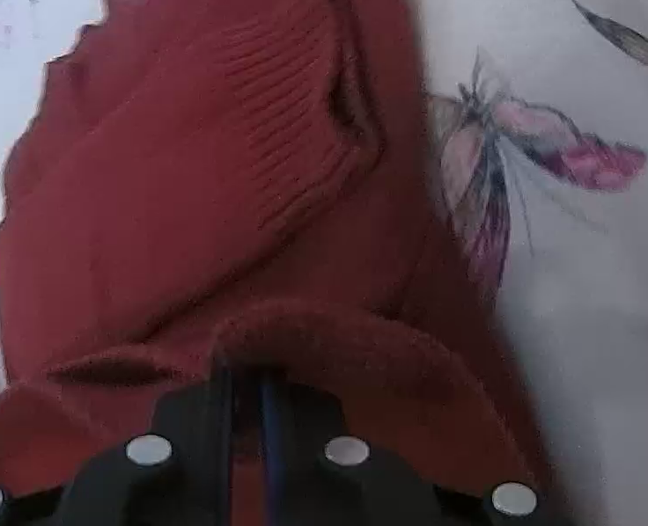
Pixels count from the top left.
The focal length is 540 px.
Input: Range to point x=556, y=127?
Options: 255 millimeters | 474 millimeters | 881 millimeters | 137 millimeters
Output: 137 millimeters
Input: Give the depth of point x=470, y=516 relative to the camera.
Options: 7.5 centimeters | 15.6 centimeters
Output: 7.5 centimeters
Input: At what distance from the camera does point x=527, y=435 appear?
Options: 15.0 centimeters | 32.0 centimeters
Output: 15.0 centimeters
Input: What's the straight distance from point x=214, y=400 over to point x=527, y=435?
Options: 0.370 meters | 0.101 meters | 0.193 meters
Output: 0.101 meters
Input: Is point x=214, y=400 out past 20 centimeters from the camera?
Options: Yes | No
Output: No
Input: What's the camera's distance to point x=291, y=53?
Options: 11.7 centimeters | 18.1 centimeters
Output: 18.1 centimeters
